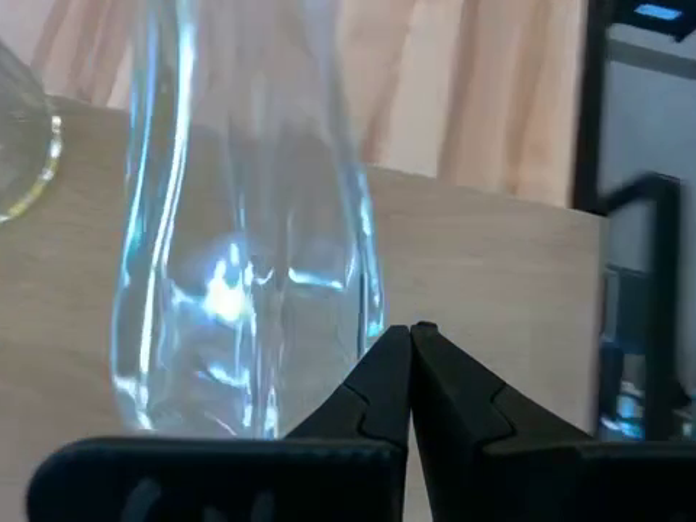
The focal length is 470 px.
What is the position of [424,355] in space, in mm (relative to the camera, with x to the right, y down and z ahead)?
(14, 17, 86)

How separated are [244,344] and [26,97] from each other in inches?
3.68

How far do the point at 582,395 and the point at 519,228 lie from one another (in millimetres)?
58

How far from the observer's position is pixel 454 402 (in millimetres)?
69

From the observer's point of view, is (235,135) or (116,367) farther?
(235,135)

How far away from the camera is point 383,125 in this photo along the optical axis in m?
0.321

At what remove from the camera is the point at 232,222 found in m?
0.156

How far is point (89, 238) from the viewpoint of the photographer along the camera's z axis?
0.148 metres

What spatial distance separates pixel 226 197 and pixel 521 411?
0.122m

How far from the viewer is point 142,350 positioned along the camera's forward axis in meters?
0.142

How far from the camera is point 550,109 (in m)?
0.334

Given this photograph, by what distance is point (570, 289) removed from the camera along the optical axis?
0.508 feet

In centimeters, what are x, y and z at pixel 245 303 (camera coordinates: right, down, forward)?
(-3.1, 1.3, 14.7)

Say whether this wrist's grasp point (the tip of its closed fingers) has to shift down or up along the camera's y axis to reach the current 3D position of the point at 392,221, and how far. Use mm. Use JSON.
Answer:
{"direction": "up", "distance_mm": 33}

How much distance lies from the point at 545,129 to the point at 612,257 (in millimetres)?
202

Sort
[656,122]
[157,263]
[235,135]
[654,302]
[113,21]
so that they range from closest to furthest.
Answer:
[654,302], [157,263], [235,135], [113,21], [656,122]

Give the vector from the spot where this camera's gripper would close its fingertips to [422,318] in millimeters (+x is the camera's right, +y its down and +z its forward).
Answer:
(9, -2, 40)

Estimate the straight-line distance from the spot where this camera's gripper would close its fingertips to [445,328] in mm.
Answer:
43

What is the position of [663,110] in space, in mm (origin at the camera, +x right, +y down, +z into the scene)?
(935, -445, 1340)

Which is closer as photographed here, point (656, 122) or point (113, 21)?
point (113, 21)

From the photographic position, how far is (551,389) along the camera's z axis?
0.147 m

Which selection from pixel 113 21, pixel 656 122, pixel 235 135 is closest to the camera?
pixel 235 135

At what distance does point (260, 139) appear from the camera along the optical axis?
17.0cm

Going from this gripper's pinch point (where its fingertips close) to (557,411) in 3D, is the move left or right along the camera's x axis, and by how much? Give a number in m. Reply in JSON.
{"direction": "right", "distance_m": 0.052}

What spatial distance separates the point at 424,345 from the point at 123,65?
12.31 inches

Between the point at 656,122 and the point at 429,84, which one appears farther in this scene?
the point at 656,122

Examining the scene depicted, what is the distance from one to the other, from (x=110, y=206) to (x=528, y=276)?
0.449 ft
